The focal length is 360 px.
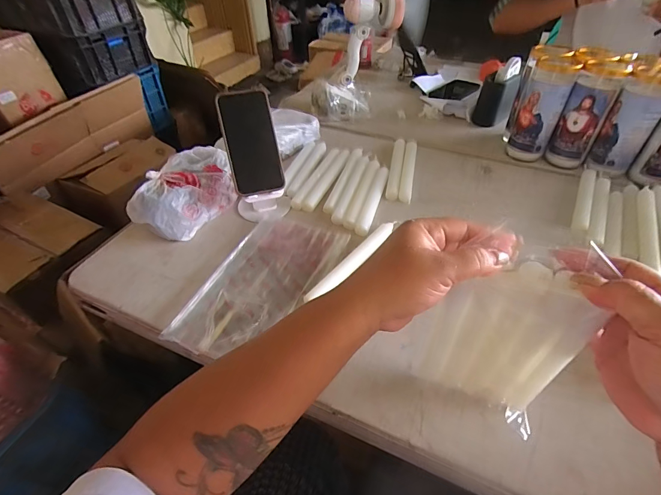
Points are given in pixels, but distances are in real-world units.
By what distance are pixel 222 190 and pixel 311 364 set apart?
1.476 ft

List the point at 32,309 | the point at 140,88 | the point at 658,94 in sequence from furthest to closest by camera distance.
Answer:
the point at 140,88 > the point at 32,309 > the point at 658,94

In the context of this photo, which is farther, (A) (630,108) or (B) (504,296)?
(A) (630,108)

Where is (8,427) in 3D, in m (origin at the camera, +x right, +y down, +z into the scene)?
(-0.475, 0.266, 0.524)

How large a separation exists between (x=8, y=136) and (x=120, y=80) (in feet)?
1.896

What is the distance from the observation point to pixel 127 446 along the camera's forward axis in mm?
262

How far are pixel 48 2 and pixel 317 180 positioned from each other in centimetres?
173.3

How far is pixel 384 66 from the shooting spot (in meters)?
1.197

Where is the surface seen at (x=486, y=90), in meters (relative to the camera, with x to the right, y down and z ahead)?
(0.375, -0.377, 0.855)

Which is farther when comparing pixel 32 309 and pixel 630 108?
pixel 32 309

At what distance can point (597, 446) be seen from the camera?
34.2 centimetres

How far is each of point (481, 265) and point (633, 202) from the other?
0.537m

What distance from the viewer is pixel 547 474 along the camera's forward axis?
344mm

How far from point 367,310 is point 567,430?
0.907 ft

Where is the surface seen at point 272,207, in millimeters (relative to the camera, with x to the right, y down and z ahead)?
(-107, -74, 649)

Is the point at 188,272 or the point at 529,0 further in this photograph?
the point at 529,0

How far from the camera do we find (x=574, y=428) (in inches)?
13.85

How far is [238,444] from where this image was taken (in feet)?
0.798

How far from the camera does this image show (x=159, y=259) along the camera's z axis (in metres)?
0.559

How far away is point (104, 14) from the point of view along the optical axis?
1.657 m

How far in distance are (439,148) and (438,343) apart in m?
0.555

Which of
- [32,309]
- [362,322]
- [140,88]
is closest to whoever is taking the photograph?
[362,322]

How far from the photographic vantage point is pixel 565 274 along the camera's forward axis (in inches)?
9.73
